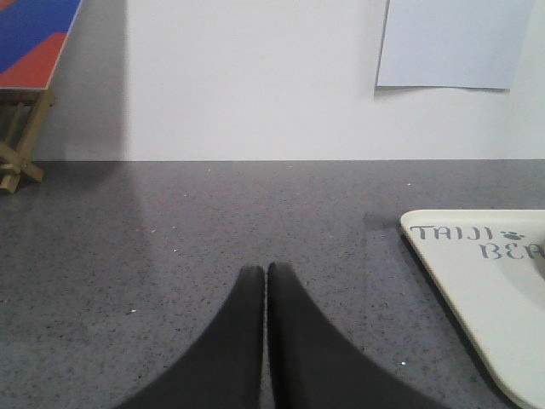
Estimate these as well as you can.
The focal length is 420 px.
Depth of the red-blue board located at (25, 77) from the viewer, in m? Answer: The red-blue board located at (25, 77) sits about 0.436 meters away.
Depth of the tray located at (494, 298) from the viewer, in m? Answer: The tray located at (494, 298) sits about 0.325 meters away.
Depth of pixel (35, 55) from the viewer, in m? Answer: Pixel (35, 55) sits about 0.452 meters away.
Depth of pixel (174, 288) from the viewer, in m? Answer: Pixel (174, 288) sits about 0.344 meters away.
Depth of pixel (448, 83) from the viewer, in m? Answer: Pixel (448, 83) sits about 0.609 meters away.
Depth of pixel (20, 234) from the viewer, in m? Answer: Pixel (20, 234) sits about 0.425 meters away.
